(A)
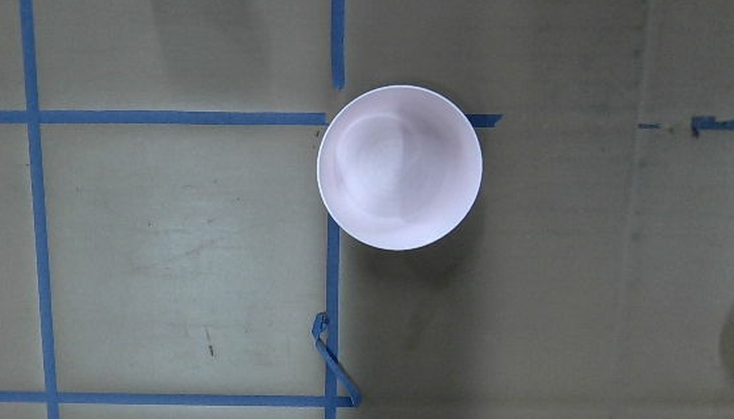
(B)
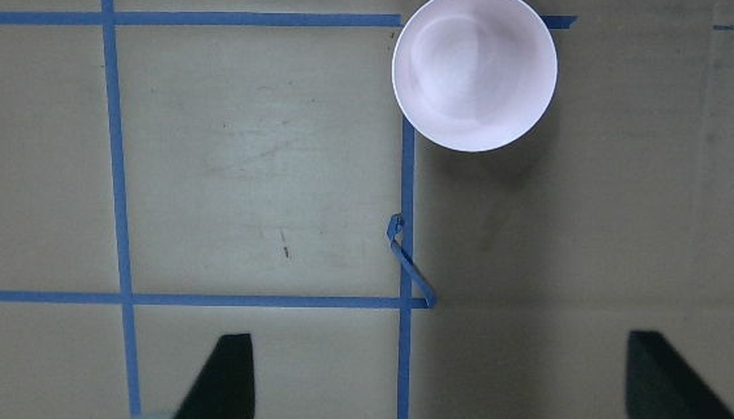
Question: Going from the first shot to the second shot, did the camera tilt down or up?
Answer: Down.

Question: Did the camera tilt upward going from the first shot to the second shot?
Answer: No.

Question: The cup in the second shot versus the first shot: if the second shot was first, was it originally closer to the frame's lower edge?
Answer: No.

